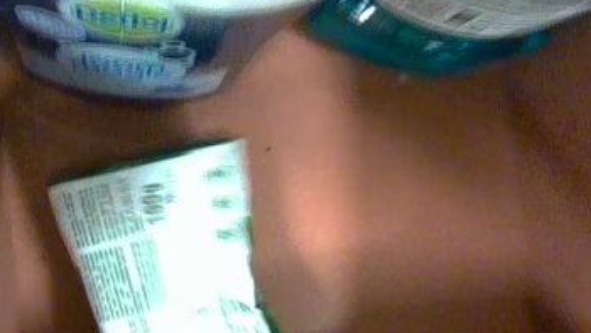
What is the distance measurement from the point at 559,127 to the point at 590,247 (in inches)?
1.69

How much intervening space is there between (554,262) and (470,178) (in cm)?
4.2

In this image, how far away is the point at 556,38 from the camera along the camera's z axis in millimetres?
208

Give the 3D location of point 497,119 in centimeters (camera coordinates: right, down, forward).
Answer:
(7.6, -1.8, 22.9)

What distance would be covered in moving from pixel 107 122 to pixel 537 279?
0.561 feet

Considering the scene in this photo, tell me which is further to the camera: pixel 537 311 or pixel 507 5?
pixel 537 311

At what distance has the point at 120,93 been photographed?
164 mm

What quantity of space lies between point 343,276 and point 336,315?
0.014 metres

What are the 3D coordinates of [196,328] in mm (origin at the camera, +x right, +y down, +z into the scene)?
(-28, 46, 150)

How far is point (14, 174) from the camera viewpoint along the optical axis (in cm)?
16.8

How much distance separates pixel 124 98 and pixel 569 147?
154mm

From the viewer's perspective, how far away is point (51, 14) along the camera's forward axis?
10.2 centimetres

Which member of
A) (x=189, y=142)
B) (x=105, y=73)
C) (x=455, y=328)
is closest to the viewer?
(x=105, y=73)

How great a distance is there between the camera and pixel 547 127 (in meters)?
0.218

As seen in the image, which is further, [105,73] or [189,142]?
[189,142]

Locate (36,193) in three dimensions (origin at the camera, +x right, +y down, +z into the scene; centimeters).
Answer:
(-8.6, 0.9, 17.0)

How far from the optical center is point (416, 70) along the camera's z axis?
21.3 cm

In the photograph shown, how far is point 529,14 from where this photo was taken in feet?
0.538

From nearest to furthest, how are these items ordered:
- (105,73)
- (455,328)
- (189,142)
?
(105,73) → (189,142) → (455,328)

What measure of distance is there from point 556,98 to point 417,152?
4.9cm

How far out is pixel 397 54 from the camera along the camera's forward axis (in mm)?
202

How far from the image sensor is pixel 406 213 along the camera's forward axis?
0.213 m

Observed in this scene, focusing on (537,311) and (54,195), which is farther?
(537,311)
